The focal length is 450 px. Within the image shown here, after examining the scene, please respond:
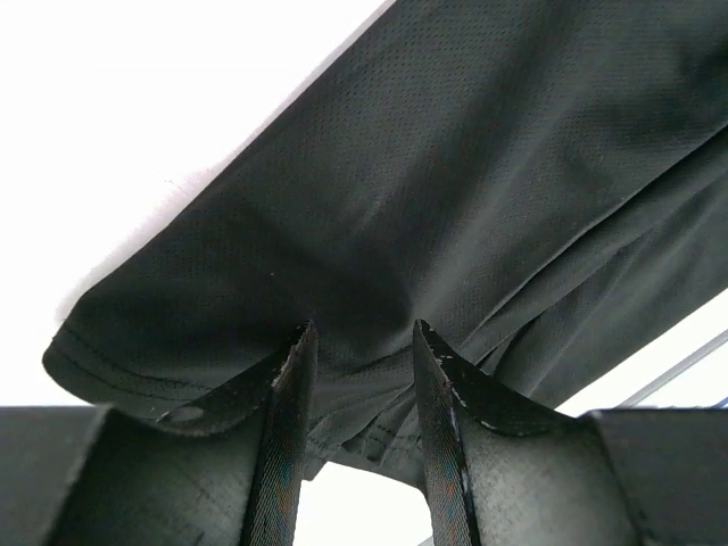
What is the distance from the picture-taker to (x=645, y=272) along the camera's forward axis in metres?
0.20

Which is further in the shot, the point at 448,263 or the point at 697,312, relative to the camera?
the point at 697,312

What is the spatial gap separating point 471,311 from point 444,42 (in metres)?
0.09

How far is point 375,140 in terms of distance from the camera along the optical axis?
0.12 m

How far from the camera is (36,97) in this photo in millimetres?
99

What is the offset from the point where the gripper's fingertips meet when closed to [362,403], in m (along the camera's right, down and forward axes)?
(0.000, 0.034, 0.031)

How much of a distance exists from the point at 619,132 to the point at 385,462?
17.2cm

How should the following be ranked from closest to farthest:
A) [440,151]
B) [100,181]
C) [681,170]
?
[100,181]
[440,151]
[681,170]

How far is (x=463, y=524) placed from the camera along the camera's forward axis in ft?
0.25

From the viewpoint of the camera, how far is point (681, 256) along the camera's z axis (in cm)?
20.9

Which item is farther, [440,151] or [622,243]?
[622,243]

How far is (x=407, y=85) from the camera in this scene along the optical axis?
11.8 cm

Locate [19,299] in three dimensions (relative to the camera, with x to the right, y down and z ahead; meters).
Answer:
(-0.099, 0.007, 0.125)

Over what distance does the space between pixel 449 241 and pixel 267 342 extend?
69 mm

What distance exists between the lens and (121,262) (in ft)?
0.42

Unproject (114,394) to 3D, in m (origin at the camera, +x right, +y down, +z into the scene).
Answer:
(-0.076, 0.035, 0.133)

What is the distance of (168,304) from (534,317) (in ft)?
0.48

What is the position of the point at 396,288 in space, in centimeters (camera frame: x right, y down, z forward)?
(1.0, 0.4, 15.2)

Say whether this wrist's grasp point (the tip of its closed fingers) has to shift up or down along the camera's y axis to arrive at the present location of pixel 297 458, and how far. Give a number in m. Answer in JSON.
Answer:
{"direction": "down", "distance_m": 0.029}

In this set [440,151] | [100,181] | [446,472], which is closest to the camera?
[446,472]

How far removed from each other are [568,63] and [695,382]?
290 millimetres

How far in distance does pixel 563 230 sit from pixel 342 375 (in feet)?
0.32

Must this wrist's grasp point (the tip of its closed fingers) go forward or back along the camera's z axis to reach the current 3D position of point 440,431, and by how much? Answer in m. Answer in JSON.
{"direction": "back", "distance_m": 0.052}

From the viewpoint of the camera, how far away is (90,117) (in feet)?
0.34

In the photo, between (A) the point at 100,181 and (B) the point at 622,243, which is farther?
(B) the point at 622,243

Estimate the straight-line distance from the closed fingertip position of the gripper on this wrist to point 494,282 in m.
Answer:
0.05

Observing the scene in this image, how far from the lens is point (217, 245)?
0.13m
